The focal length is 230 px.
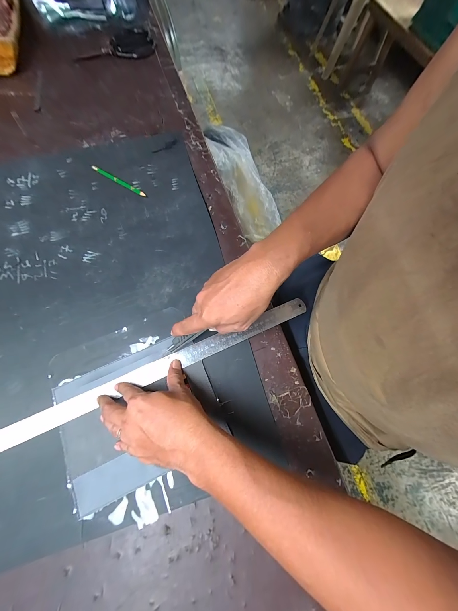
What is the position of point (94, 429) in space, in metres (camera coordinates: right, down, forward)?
(-0.192, 0.177, 0.327)

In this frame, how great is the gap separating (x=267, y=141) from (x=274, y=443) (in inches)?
72.17

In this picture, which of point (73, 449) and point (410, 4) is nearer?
point (73, 449)

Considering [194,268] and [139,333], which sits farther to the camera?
[194,268]

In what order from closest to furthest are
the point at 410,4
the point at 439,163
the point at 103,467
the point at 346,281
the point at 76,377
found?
the point at 439,163
the point at 346,281
the point at 103,467
the point at 76,377
the point at 410,4

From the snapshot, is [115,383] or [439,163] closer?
[439,163]

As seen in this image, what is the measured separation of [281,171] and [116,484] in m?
1.741

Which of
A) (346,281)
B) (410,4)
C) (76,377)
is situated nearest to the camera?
(346,281)

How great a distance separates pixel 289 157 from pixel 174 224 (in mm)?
1527

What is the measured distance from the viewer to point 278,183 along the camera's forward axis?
1.503 m

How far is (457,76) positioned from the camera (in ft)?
0.550

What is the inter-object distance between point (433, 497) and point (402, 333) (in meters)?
1.311

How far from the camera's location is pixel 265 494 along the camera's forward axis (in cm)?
20.4

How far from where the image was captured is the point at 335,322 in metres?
0.311

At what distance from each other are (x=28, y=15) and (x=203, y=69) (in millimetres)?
1782

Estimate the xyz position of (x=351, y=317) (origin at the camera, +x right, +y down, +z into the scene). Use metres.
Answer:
(0.150, 0.015, 0.279)

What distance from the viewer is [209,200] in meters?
0.460

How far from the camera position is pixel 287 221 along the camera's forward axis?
0.293 metres

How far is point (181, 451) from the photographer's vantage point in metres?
0.235

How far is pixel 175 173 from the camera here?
0.470 meters

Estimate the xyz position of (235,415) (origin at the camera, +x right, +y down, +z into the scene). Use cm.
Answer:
(1.0, 16.1, 33.5)

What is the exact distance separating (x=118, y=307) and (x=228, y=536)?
0.360 metres

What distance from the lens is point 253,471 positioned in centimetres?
21.4
